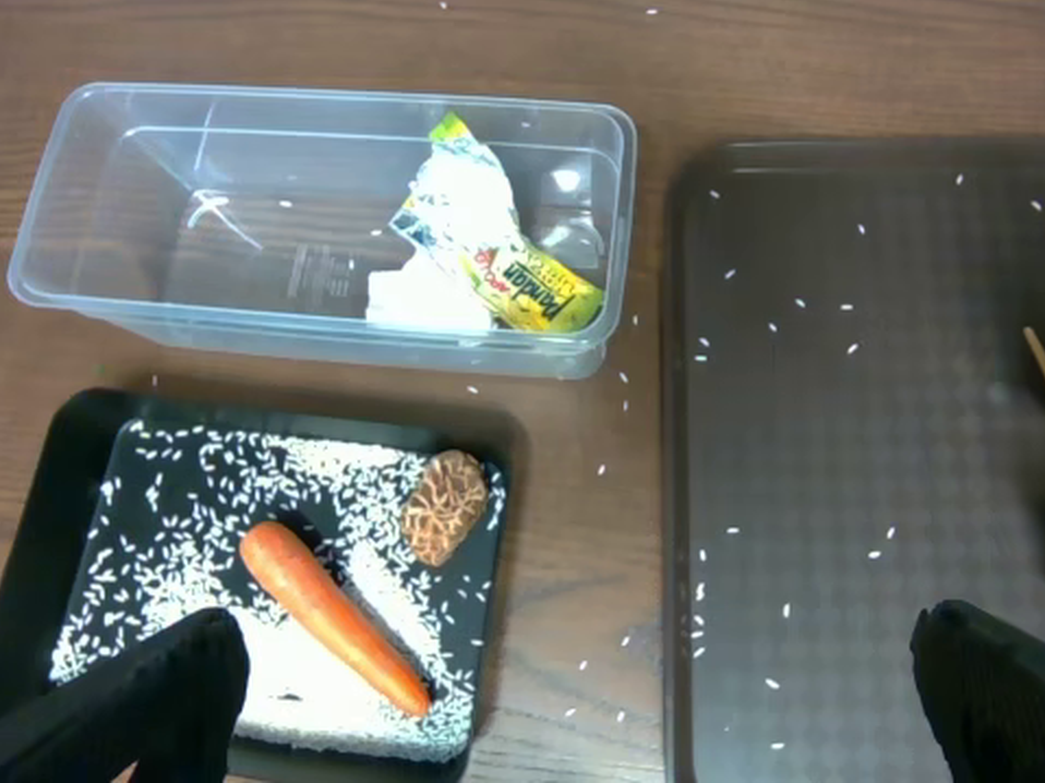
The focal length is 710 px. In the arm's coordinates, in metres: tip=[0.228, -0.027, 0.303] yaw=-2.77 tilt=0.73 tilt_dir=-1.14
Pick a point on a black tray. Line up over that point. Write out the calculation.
Black tray: pixel (59, 511)
Where the gripper would land: (602, 601)
Error right in the image ≈ -0.315 m
Error up in the image ≈ 0.045 m
Image right, in the arm's axes = (cos(yaw), sin(yaw)) = (cos(-2.77), sin(-2.77)) = (-0.932, -0.363)
Image up, in the arm's axes = (-sin(yaw), cos(yaw)) = (0.363, -0.932)
Move = error right × image right + error up × image up = -0.315 × (-0.932, -0.363) + 0.045 × (0.363, -0.932) = (0.310, 0.072) m
Target = tip + move = (0.228, -0.027) + (0.310, 0.072) = (0.538, 0.045) m
Length of the move = √(0.310² + 0.072²) = 0.318 m
Lined up before the move (within 0.02 m)? 0.318 ≥ 0.02, so no
